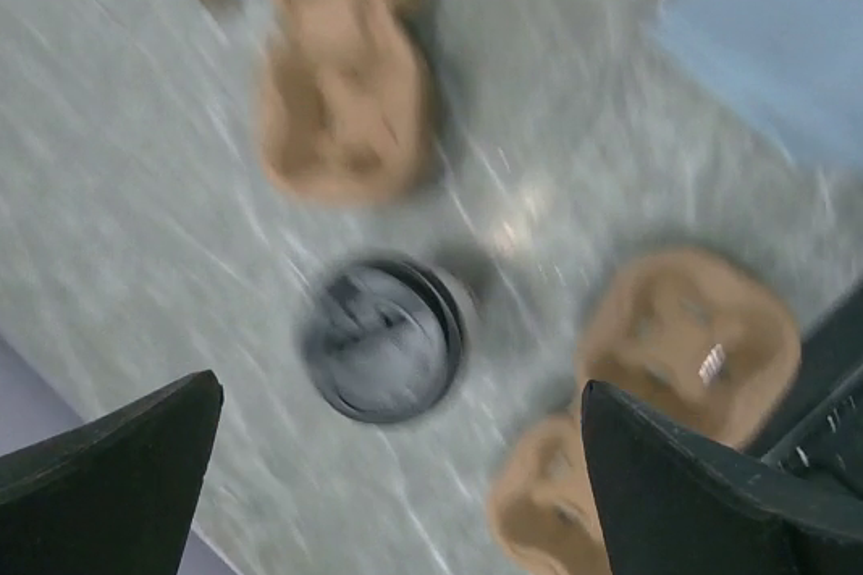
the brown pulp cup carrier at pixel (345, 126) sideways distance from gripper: Left 4.8 centimeters.
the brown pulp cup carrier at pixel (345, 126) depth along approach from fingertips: 26.9 centimeters.
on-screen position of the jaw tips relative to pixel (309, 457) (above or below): Above.
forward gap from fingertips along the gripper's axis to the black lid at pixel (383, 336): 10.9 centimeters.
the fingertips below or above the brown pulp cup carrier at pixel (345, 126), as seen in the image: Below.
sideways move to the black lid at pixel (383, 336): Left 1.5 centimeters.
